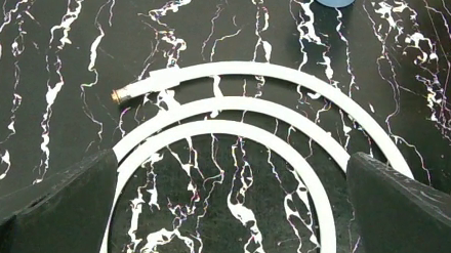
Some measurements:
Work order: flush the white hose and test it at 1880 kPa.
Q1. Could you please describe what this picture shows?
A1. A white hose with a brass-coloured end lies in curved loops on a black surface with white marble-like veins, with dark gripper fingers at the lower corners and part of a blue object at the top edge.

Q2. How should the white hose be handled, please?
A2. Gently, without kinking it.

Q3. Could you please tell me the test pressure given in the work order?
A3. The test pressure given is 1880 kPa.

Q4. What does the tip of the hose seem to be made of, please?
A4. Brass or a similar metal.

Q5. Which way to the small brass fitting at (121,95) from the tool tip, left or right?
A5. Left

Q6. Lateral offset direction of the hose at (246,69) relative to the TCP: left or right?
A6. Right

